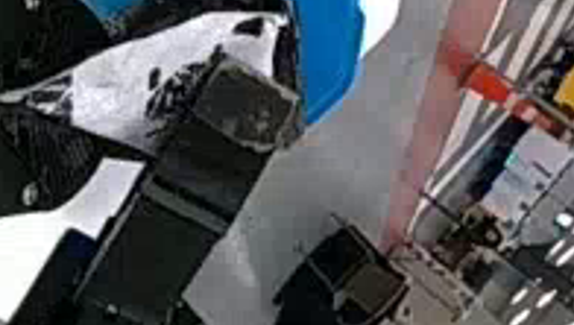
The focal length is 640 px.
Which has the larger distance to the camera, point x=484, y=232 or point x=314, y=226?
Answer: point x=484, y=232
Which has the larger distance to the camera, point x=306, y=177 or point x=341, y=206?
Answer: point x=341, y=206
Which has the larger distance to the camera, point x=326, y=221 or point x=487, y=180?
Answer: point x=487, y=180
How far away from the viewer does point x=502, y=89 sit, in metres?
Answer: 4.71
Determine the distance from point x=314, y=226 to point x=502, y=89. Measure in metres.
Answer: 1.77
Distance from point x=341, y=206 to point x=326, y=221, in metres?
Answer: 0.15
